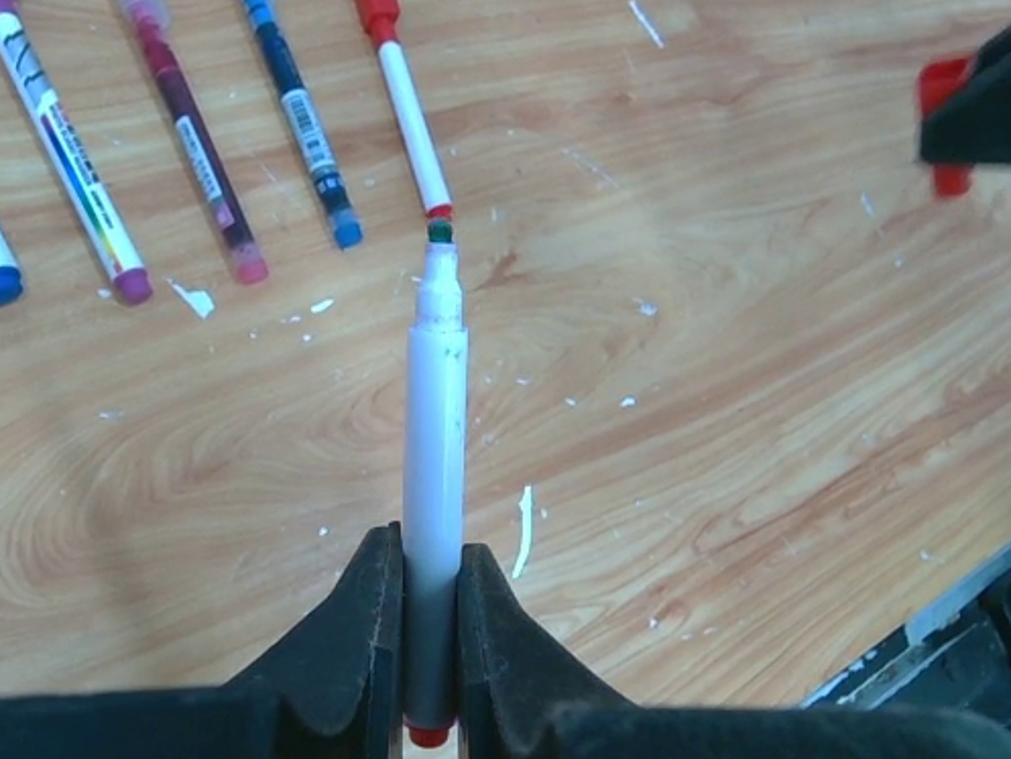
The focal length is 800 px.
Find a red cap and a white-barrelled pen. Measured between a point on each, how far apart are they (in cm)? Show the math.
Red cap: at (381, 1), depth: about 29.8 cm
White-barrelled pen: at (436, 338), depth: about 11.3 cm
Gap in the image plane: about 15.7 cm
Depth gap = 29.8 - 11.3 = 18.5 cm
Total distance = sqrt(gap in the image plane^2 + depth gap^2) = sqrt(15.7^2 + 18.5^2) = 24.3 cm
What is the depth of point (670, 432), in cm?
31.9
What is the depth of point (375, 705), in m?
0.09
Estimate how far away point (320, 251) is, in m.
0.28
